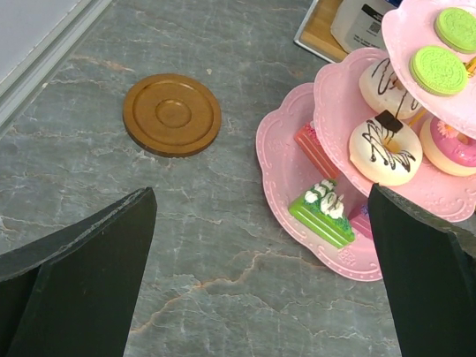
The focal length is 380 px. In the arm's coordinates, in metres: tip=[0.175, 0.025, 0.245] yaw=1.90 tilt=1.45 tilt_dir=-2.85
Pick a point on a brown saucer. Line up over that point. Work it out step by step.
Brown saucer: at (170, 108)
Going straight down, the gripper lands at: (180, 307)
Offset right in the picture ≈ -0.037 m
Offset up in the picture ≈ 0.211 m
Picture right, in the arm's axes = (cos(yaw), sin(yaw)) = (cos(1.90), sin(1.90)) = (-0.323, 0.946)
Picture up, in the arm's axes = (-sin(yaw), cos(yaw)) = (-0.946, -0.323)
Move = offset right × picture right + offset up × picture up = -0.037 × (-0.323, 0.946) + 0.211 × (-0.946, -0.323) = (-0.188, -0.103) m
Goal = tip + move = (0.175, 0.025) + (-0.188, -0.103) = (-0.013, -0.078) m
Length of the move = √((-0.188)² + (-0.103)²) = 0.214 m
Lined up before the move (within 0.02 m)? 0.214 ≥ 0.02, so no
